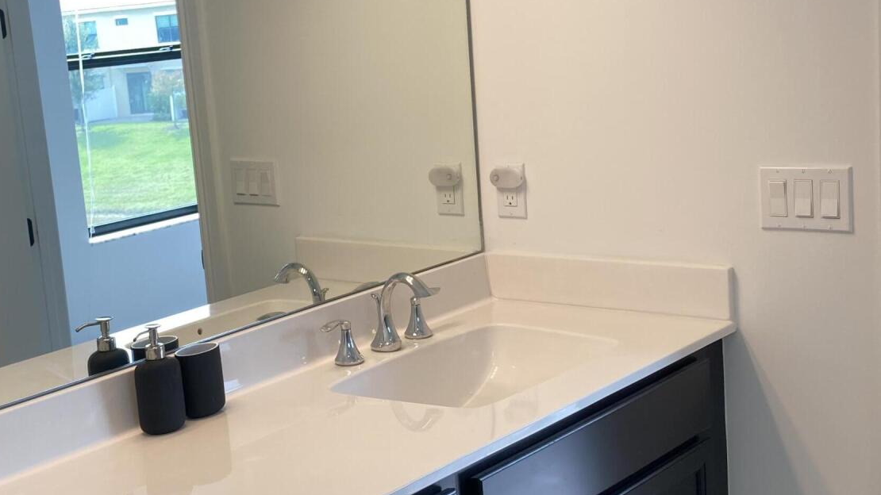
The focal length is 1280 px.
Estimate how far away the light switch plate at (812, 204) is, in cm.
224.9
